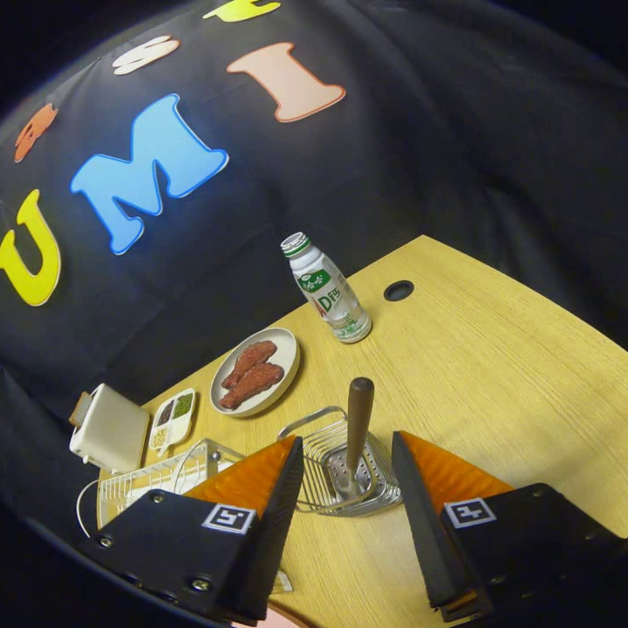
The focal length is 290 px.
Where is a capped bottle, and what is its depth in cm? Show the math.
Pixel: (330, 290)
Edge pixels: (308, 300), (343, 275)
Size in the image = sqrt((343 - 308)^2 + (300 - 275)^2) = 43 px
True size: about 5.8 cm
Distance = focal length * true size / size in the image = 290 * 5.8 / 43 = 39.1 cm
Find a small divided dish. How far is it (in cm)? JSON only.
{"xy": [173, 419], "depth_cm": 50.0}
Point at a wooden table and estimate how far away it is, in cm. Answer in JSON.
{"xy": [522, 392], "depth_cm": 24.5}
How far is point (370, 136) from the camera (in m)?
0.478
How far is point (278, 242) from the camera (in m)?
0.562
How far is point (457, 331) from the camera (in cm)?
35.2
